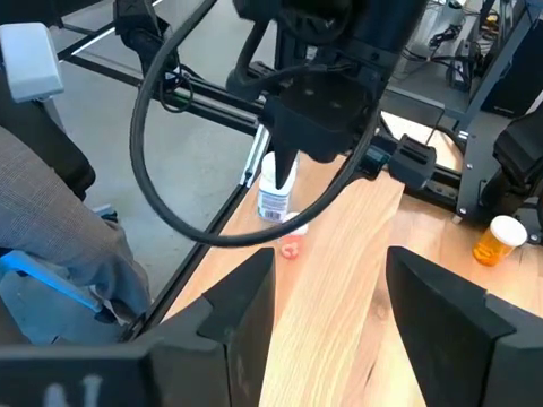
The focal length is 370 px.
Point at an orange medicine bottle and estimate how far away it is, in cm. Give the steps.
Position in the image: (505, 236)
Edges: (478, 261), (517, 221)
Apparent span = sqrt((517 - 478)^2 + (261 - 221)^2) = 56 px
Real span: about 7.6 cm
Distance from the camera = focal length * real span / apparent span = 370 * 7.6 / 56 = 50.2 cm
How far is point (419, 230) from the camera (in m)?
0.549
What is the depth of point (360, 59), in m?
0.258
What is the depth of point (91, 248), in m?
0.802
